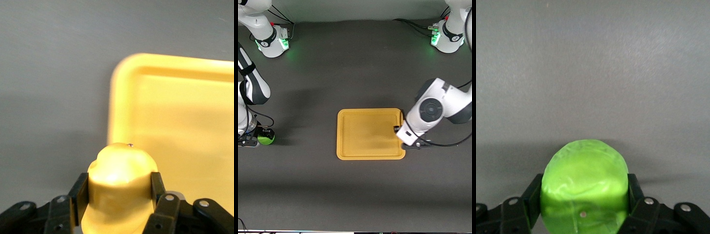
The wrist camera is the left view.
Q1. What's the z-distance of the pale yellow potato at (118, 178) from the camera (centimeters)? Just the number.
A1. 13.8

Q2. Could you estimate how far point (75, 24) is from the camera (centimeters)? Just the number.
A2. 23.8

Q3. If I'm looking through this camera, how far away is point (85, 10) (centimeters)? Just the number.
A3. 23.4

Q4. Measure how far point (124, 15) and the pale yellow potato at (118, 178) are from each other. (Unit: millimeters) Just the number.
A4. 194

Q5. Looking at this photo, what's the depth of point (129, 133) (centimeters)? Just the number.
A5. 25.6

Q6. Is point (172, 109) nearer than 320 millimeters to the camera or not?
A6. Yes.

